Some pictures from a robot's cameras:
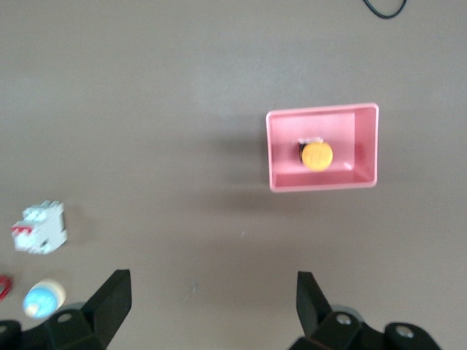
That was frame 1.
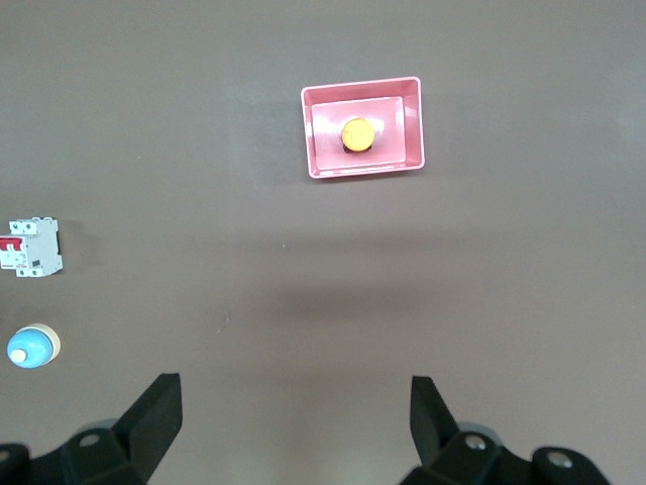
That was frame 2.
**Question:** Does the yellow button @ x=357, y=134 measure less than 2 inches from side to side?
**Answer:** Yes

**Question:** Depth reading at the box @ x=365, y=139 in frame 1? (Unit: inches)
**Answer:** 16.0

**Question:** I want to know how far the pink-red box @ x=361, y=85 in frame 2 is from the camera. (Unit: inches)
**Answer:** 18.6

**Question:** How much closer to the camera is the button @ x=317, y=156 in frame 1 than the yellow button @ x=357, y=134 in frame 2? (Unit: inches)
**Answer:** 3.8

